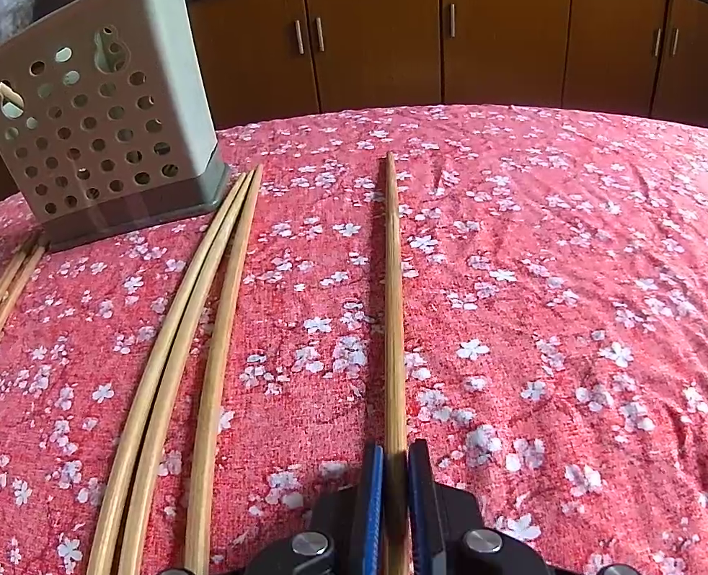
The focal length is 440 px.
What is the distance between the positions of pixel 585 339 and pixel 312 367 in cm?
10.1

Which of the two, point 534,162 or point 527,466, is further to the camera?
point 534,162

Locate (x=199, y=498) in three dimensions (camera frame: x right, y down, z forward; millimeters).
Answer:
(-47, 61, 116)

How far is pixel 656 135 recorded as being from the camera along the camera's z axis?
29.6 cm

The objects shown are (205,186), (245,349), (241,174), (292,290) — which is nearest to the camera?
(245,349)

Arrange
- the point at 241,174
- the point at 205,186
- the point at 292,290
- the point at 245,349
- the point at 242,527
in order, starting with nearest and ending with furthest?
the point at 242,527
the point at 245,349
the point at 292,290
the point at 205,186
the point at 241,174

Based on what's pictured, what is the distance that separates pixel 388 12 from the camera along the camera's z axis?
1.106 meters

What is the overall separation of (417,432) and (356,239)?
105 millimetres

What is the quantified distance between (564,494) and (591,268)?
110 mm

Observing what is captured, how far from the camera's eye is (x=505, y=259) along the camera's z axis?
7.44 inches

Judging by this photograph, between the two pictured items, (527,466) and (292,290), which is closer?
(527,466)

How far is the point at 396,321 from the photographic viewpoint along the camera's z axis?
16.1 cm

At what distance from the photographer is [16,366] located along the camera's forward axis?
0.176 m

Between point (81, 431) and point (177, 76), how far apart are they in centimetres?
16.9

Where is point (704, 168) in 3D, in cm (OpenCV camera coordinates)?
(26.1, -10.2, 25.3)

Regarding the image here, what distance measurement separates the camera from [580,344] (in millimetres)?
148

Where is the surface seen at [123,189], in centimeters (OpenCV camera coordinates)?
(-13.4, -6.0, 23.1)

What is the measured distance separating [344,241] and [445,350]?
3.11 inches

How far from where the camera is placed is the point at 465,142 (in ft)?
0.919

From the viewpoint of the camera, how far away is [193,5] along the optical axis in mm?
1032

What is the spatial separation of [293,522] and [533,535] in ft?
0.224

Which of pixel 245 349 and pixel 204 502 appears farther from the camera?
pixel 245 349

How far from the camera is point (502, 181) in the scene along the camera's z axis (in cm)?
23.9
